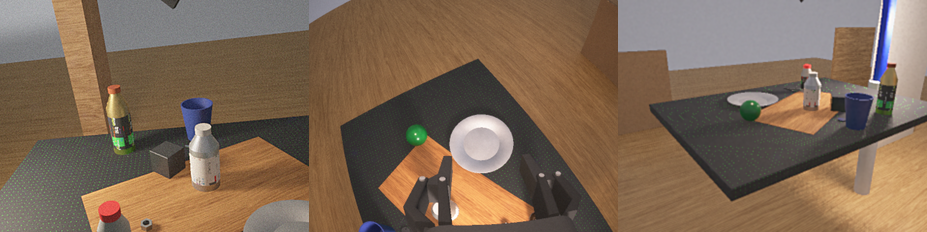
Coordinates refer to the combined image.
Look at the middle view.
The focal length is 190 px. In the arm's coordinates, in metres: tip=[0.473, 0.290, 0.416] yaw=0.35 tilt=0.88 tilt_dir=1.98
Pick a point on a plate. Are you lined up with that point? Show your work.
Plate: at (481, 144)
Spot straight below the gripper: (481, 199)
Gap right in the picture ≈ 0.006 m
Gap up in the picture ≈ 0.168 m
Picture right, in the arm's axes = (cos(yaw), sin(yaw)) = (cos(0.35), sin(0.35)) = (0.939, 0.343)
Picture up, in the arm's axes = (-sin(yaw), cos(yaw)) = (-0.343, 0.939)
Move = gap right * picture right + gap up * picture up = 0.006 * (0.939, 0.343) + 0.168 * (-0.343, 0.939) = (-0.052, 0.160) m
Goal = tip + move = (0.473, 0.290) + (-0.052, 0.160) = (0.421, 0.450) m
Length of the move = sqrt((-0.052)^2 + 0.160^2) = 0.168 m
Lined up (within 0.02 m)? 0.168 >= 0.02, so no
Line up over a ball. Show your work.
Ball: at (416, 135)
Spot straight below the gripper: (481, 199)
Gap right in the picture ≈ -0.184 m
Gap up in the picture ≈ 0.176 m
Picture right, in the arm's axes = (cos(yaw), sin(yaw)) = (cos(0.35), sin(0.35)) = (0.939, 0.343)
Picture up, in the arm's axes = (-sin(yaw), cos(yaw)) = (-0.343, 0.939)
Move = gap right * picture right + gap up * picture up = -0.184 * (0.939, 0.343) + 0.176 * (-0.343, 0.939) = (-0.233, 0.102) m
Goal = tip + move = (0.473, 0.290) + (-0.233, 0.102) = (0.240, 0.392) m
Length of the move = sqrt((-0.233)^2 + 0.102^2) = 0.254 m
Already lined up (within 0.02 m)? 0.254 >= 0.02, so no
